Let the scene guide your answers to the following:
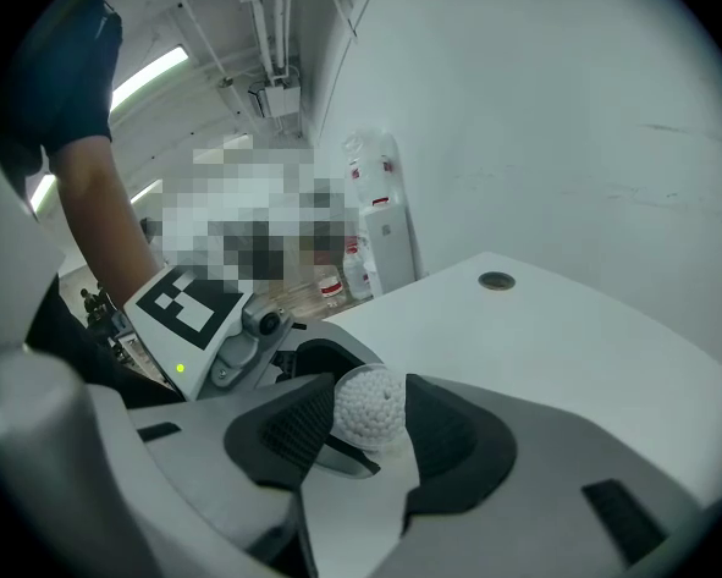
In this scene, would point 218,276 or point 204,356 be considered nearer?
point 204,356

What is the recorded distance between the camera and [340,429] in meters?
0.10

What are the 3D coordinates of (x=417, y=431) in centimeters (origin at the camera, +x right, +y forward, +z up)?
(2.8, 7.8, -7.3)

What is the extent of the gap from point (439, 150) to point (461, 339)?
810 millimetres

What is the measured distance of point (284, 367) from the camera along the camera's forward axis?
135mm

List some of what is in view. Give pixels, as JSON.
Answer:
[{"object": "clear lid", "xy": [369, 407]}]

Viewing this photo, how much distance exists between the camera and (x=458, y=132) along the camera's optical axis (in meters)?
0.51

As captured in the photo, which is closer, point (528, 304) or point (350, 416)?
point (350, 416)

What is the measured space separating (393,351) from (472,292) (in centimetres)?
17.7

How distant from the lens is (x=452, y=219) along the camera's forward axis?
76.0 centimetres

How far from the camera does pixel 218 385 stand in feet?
0.30

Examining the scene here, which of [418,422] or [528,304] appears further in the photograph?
[528,304]

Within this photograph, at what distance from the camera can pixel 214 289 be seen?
0.355ft

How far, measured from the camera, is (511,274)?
0.30 metres

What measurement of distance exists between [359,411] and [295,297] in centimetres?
259.6

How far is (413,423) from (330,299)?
1.82 m

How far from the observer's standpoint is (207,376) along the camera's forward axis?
93 millimetres

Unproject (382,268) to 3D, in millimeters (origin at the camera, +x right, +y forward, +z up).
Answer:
(148, 1229, 140)
